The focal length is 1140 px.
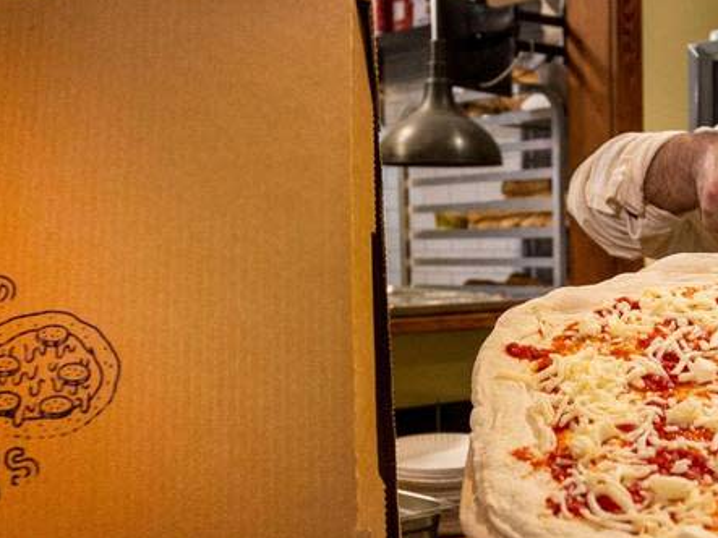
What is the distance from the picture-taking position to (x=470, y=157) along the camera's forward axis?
321 centimetres

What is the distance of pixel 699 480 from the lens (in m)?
0.91

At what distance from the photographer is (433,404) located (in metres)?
2.88

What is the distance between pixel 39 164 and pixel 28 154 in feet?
0.04

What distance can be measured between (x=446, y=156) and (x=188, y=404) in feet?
8.17

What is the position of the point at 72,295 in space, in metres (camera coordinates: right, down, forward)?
(-0.19, 0.02, 0.79)

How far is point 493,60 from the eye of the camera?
376 centimetres

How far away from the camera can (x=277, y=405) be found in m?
0.74

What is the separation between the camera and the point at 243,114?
0.81m

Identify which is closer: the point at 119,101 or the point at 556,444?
the point at 119,101

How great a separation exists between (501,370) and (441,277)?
4639 millimetres

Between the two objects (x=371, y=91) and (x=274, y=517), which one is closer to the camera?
(x=274, y=517)

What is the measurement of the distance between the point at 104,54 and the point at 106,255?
149mm

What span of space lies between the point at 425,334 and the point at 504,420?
1.78 meters

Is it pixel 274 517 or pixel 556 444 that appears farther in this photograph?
pixel 556 444

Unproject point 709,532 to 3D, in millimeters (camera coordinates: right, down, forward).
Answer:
(258, 194, 808)

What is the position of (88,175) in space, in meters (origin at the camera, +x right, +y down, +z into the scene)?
(-0.18, -0.06, 0.81)

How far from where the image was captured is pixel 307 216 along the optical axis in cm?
78

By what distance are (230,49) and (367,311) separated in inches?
8.2

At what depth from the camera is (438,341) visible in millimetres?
2837

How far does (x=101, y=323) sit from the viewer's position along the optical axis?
2.55ft
